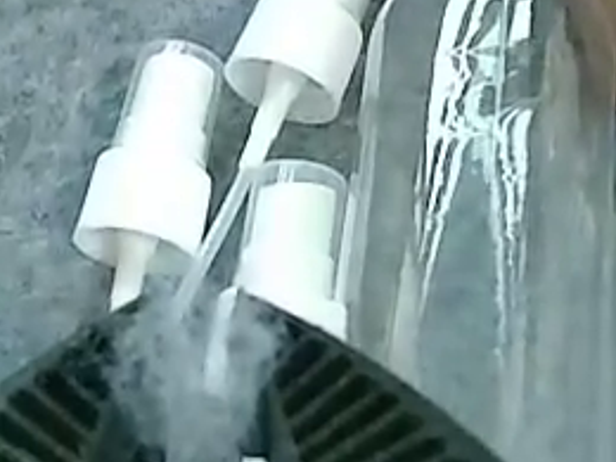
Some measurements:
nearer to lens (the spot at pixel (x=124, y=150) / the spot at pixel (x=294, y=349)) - The spot at pixel (x=294, y=349).
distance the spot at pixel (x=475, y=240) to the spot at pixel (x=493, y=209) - 0.6 cm.
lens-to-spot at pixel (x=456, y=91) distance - 17.8 cm.
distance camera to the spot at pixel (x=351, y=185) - 20.5 cm.
